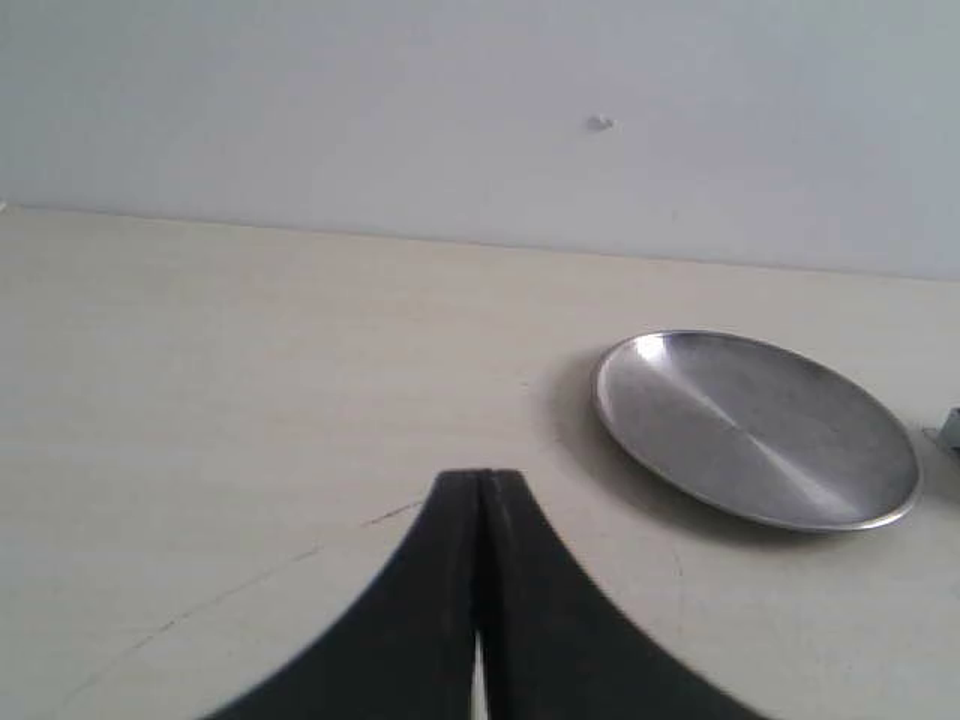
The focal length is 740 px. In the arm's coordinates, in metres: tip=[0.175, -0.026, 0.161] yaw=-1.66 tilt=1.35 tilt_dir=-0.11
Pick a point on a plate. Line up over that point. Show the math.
Plate: at (756, 428)
Going straight down, the gripper lands: below the picture
Offset right in the picture: about 0.200 m
Offset up in the picture: about 0.282 m
Picture right, in the arm's axes = (cos(yaw), sin(yaw)) = (cos(-1.66), sin(-1.66)) = (-0.089, -0.996)
Picture up, in the arm's axes = (-sin(yaw), cos(yaw)) = (0.996, -0.089)
Move = offset right * picture right + offset up * picture up = 0.200 * (-0.089, -0.996) + 0.282 * (0.996, -0.089) = (0.263, -0.224) m
Target = tip + move = (0.175, -0.026) + (0.263, -0.224) = (0.438, -0.250) m
Length of the move = sqrt(0.263^2 + (-0.224)^2) = 0.345 m
Lined up before the move (within 0.02 m)? 0.345 >= 0.02, so no
